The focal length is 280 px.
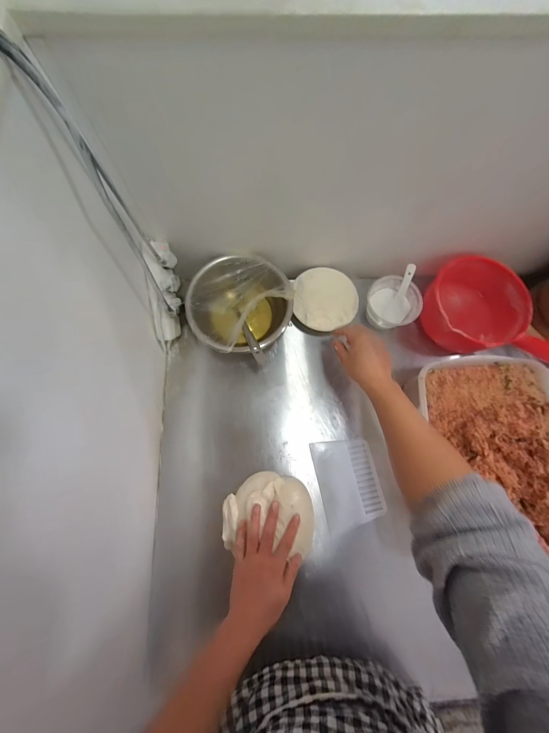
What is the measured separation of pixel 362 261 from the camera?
0.71 meters

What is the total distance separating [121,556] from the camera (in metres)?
0.43

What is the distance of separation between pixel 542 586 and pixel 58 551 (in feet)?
1.62

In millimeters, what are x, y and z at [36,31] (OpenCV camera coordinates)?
(-226, -318, 268)

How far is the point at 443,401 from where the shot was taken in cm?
55.2

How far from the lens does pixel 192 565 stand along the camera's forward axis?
68.5cm

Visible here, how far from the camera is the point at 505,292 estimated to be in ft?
2.07

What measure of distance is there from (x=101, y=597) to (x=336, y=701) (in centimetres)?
33.3

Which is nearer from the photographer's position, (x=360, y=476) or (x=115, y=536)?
(x=115, y=536)

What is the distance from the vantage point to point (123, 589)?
0.43m

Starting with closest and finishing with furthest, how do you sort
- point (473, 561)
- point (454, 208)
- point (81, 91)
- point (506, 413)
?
point (473, 561) < point (81, 91) < point (506, 413) < point (454, 208)

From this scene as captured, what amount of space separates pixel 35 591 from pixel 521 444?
0.78 meters

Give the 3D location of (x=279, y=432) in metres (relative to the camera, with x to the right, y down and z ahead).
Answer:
(0.011, 0.145, 0.621)

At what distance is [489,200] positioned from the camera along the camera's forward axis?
0.59 meters

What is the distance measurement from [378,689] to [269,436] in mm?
410

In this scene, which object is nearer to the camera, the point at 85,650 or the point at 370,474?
the point at 85,650

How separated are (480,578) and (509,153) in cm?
67.4

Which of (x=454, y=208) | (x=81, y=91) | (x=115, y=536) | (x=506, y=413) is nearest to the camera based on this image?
(x=81, y=91)

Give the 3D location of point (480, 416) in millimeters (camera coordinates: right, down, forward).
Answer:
(419, 101, 574)

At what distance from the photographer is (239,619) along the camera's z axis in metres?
0.41

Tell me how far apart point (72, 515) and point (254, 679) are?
16.16 inches

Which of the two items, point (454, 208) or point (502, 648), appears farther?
point (454, 208)

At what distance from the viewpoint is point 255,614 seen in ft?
1.38
